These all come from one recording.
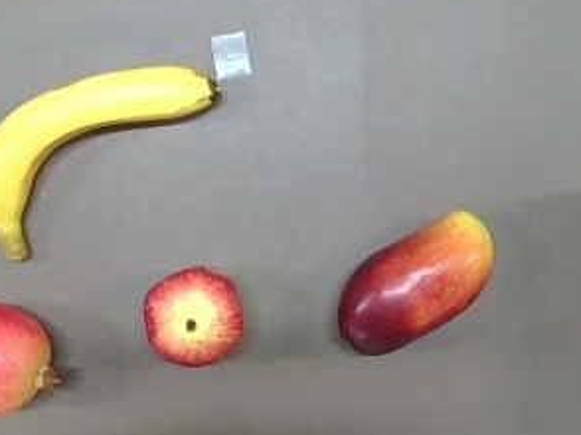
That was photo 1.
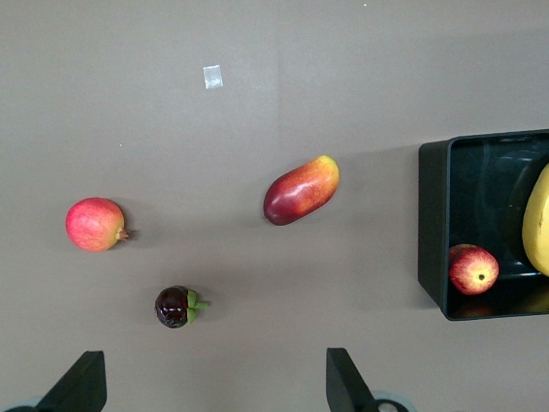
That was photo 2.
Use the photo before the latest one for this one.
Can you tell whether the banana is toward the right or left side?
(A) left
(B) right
(A)

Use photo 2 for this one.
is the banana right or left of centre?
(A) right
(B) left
(A)

